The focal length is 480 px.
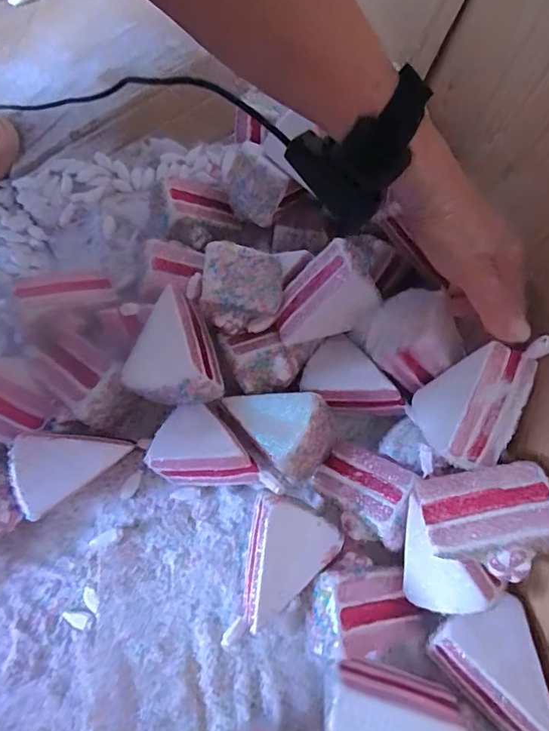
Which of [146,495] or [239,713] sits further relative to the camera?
[146,495]

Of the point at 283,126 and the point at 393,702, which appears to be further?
the point at 283,126

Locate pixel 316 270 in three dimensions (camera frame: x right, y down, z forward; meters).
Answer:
(0.037, -0.082, 0.397)

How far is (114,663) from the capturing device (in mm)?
408

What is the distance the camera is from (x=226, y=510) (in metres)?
0.44

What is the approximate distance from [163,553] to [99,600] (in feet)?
0.20

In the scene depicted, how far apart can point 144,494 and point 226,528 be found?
80 millimetres

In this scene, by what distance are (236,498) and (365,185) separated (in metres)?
0.29

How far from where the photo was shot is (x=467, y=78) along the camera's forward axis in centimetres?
36.5

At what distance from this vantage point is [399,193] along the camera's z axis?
0.28 m

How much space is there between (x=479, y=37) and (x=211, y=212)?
0.30 m

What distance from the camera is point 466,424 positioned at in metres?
0.33

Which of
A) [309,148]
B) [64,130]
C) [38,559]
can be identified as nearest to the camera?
[309,148]

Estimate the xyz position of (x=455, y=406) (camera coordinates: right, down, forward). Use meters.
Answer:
(0.130, 0.028, 0.330)

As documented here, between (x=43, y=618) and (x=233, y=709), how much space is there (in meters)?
0.18

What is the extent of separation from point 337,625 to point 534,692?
13.6cm

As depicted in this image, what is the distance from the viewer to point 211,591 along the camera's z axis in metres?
0.42

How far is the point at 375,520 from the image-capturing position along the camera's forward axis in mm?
366

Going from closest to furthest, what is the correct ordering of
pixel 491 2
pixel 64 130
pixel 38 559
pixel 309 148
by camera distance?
pixel 309 148
pixel 491 2
pixel 38 559
pixel 64 130

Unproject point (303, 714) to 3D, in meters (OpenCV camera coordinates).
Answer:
(0.024, 0.262, 0.383)

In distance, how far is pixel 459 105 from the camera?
374 mm

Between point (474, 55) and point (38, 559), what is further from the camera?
point (38, 559)

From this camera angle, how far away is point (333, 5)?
227 millimetres
